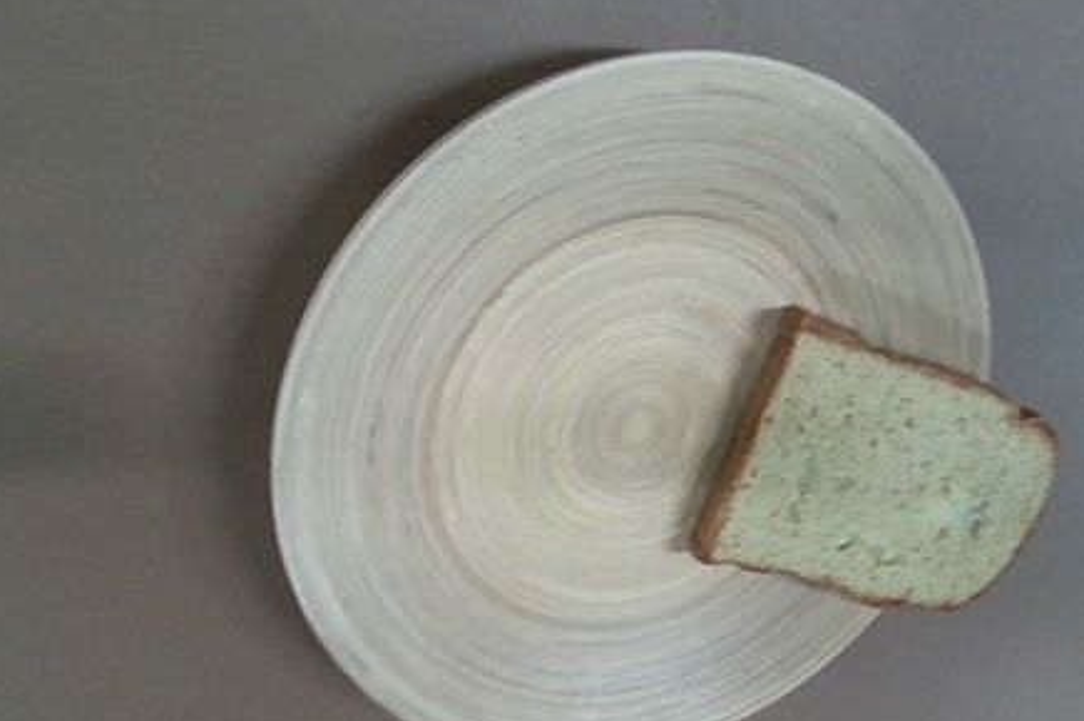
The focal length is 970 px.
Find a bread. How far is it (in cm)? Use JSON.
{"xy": [888, 481], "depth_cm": 41.6}
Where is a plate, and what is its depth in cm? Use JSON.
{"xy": [535, 334], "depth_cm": 37.0}
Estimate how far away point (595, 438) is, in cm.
40.3
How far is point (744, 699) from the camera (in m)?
0.46
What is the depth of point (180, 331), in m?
0.33
